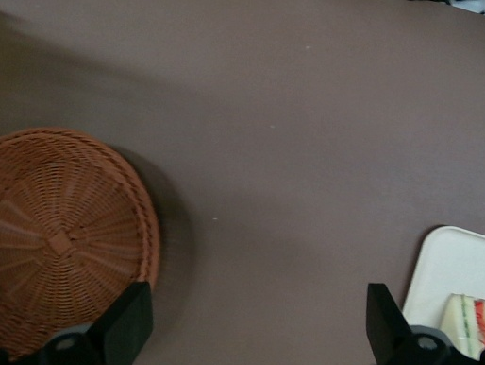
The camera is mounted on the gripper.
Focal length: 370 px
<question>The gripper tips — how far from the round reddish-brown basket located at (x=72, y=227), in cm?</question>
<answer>41.3</answer>
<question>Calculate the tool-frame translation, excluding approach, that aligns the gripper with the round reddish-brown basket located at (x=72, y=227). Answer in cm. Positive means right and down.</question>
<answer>-26.9, 7.3</answer>
